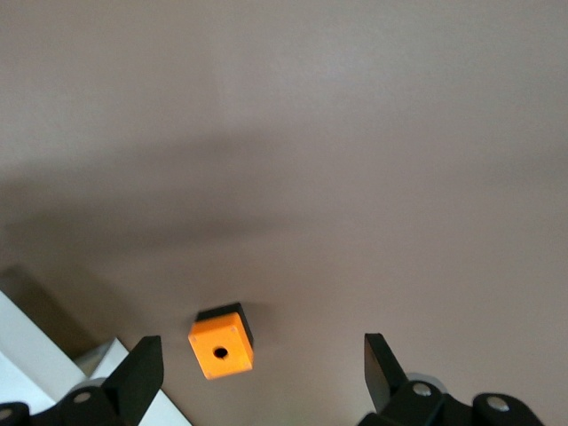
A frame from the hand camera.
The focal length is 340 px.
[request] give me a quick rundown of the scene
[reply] A small orange and black block with a dark round hole sits on a plain greyish-beige surface. Black gripper parts show along the bottom edge, with something white and angular in the lower left. Soft shadows fall across the left side and the rest of the surface is empty.
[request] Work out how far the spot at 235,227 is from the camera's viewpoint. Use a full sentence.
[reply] Along the camera's viewing axis, the spot at 235,227 is 504 mm out.
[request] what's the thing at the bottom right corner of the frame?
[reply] It's a black gripper finger with metal screws in it.
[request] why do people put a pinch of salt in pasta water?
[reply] It seasons the pasta as it cooks.
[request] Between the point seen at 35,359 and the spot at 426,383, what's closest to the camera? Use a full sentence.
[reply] When the point seen at 35,359 and the spot at 426,383 are compared by distance to the camera, the closer is the spot at 426,383.
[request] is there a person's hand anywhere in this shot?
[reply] No, no hand visible.
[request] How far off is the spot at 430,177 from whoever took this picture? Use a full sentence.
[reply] The z-distance from the camera to the spot at 430,177 is 488 mm.
